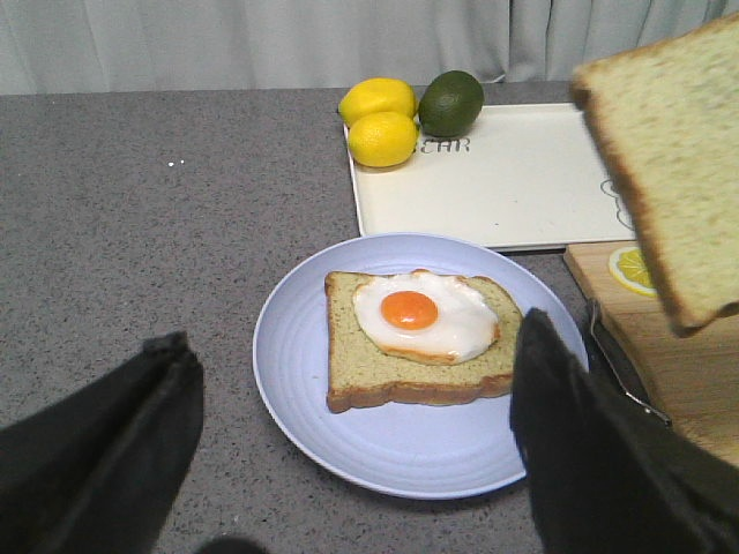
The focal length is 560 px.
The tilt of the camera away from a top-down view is 47 deg.
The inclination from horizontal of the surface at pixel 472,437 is 1 deg.
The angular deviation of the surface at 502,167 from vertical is 90 deg.
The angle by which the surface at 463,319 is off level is 4 deg.
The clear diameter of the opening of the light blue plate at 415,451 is 8.3 inches.
